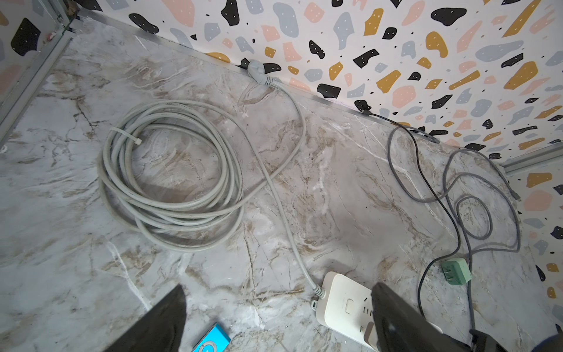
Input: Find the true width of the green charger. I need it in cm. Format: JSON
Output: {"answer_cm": 4.9}
